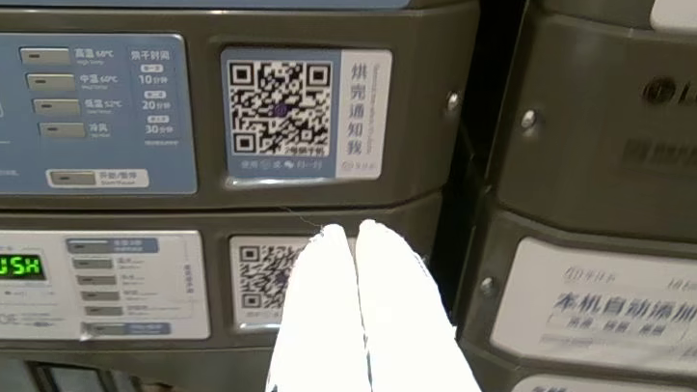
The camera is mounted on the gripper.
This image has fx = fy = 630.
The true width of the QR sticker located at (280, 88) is 6.1 cm.
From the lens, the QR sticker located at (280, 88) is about 37.3 cm away.
